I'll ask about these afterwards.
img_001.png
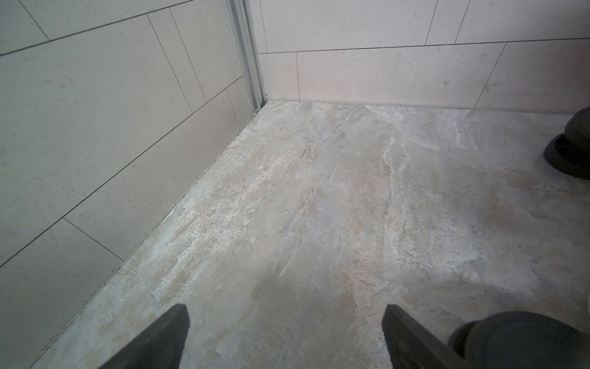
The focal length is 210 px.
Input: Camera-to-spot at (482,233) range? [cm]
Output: 18.3
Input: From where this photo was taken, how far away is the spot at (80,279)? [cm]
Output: 21.1
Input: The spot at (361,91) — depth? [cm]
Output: 38.3
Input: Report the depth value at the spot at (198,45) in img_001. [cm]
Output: 31.5
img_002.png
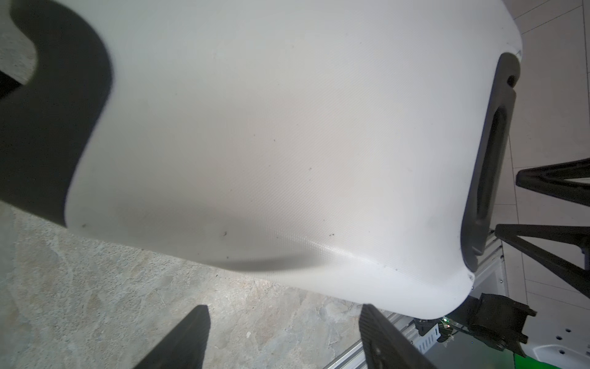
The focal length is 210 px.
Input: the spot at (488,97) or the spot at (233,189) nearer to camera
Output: spot at (233,189)
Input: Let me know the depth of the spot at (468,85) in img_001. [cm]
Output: 32.1
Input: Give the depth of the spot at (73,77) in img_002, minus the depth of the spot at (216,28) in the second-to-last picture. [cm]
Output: -26.2
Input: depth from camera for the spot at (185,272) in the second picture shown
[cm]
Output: 27.3
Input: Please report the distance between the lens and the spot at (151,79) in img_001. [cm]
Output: 26.1
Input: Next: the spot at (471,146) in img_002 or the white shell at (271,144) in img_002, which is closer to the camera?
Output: white shell at (271,144) in img_002
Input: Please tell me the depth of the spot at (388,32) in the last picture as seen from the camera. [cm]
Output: 12.3
